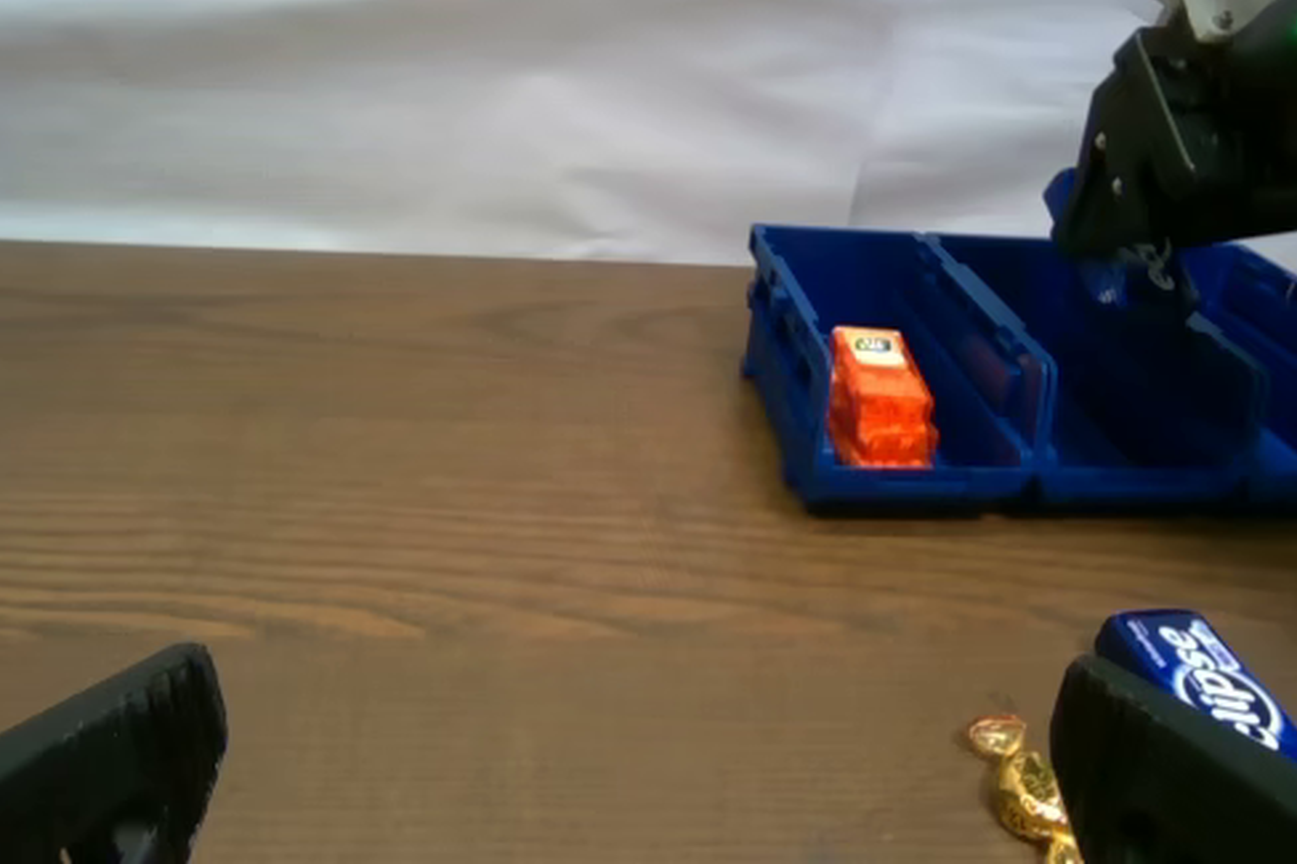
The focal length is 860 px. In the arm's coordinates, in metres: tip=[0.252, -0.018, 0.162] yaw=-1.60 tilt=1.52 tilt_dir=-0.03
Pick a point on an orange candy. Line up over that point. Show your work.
Orange candy: pixel (883, 434)
Spot straight below the gripper: below the image
Gap right in the image ≈ 0.118 m
Gap up in the image ≈ 0.284 m
Image right, in the arm's axes = (cos(yaw), sin(yaw)) = (cos(-1.60), sin(-1.60)) = (-0.029, -1.000)
Image up, in the arm's axes = (-sin(yaw), cos(yaw)) = (1.000, -0.029)
Move = gap right × image right + gap up × image up = 0.118 × (-0.029, -1.000) + 0.284 × (1.000, -0.029) = (0.281, -0.126) m
Target = tip + move = (0.252, -0.018) + (0.281, -0.126) = (0.533, -0.144) m
Distance to move = √(0.281² + (-0.126)²) = 0.308 m
Lined up to begin with (within 0.02 m)? 0.308 ≥ 0.02, so no
